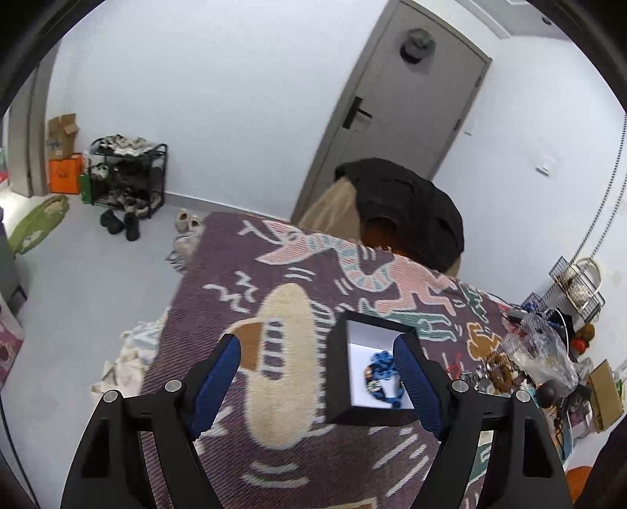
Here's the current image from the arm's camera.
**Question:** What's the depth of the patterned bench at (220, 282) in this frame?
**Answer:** 29.9 cm

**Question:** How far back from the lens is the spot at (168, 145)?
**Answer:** 127.2 cm

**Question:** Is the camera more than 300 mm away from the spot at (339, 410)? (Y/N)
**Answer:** N

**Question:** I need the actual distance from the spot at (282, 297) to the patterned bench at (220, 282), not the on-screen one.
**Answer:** 8.8 cm

